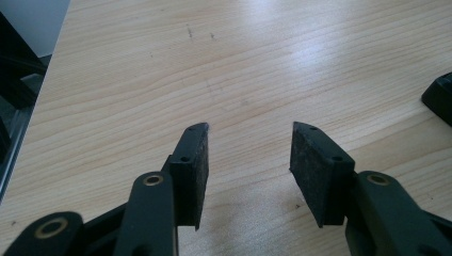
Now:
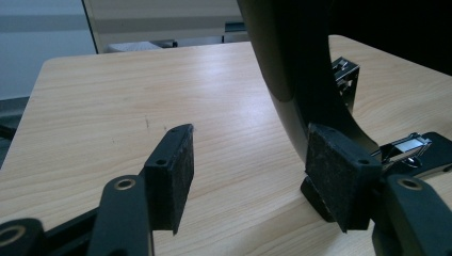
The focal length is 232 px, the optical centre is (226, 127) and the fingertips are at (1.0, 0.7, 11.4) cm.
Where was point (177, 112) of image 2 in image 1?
[225, 17]
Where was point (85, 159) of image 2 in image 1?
[122, 77]
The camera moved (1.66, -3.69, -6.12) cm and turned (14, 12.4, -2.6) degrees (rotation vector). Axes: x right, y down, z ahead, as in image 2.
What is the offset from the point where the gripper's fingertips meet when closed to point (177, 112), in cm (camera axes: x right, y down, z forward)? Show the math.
Match in image 1: (225, 17)
Lens distortion: small
Without the rotation = (225, 17) rotated by (-14, -12.4, 2.6) degrees = (179, 78)
Disparity in y = 78 − 112 = -34 px
Pixels from centre = 78 − 127 = -49 px
Depth = (focal length × move down − pixels from centre × move ahead) / disparity = (232 × (-3.69) − (-49) × (-6.12)) / (-34) = (-856.08 − 299.88) / (-34) = -1155.96 / (-34) = 34.0 cm
Right of the camera = (x − centre x) × depth / focal length = (177 − 226) × 34.0 / 232 = -7.2 cm
Down from the camera = (y − centre y) × depth / focal length = (112 − 127) × 34.0 / 232 = -2.2 cm
From the fingertips = (right, down, depth) − fingertips = (-7.2, -2.2, 34.0) − (1.0, 0.7, 11.4) = (-8.2, -2.9, 22.6) cm
Between the fingers? no
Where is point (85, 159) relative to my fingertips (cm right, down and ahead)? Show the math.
Match in image 1: (122, 77)
Lens distortion: small
Without the rotation = (122, 77) rotated by (-14, -12.4, 2.6) degrees = (59, 126)
Disparity in y = 126 − 159 = -33 px
Pixels from centre = 126 − 127 = -1 px
Depth = (focal length × move down − pixels from centre × move ahead) / disparity = (232 × (-3.69) − (-1) × (-6.12)) / (-33) = (-856.08 − 6.12) / (-33) = -862.2 / (-33) = 26.1 cm
Right of the camera = (x − centre x) × depth / focal length = (85 − 226) × 26.1 / 232 = -15.9 cm
Down from the camera = (y − centre y) × depth / focal length = (159 − 127) × 26.1 / 232 = 3.6 cm
From the fingertips = (right, down, depth) − fingertips = (-15.9, 3.6, 26.1) − (1.0, 0.7, 11.4) = (-16.9, 2.9, 14.7) cm
Between the fingers? no
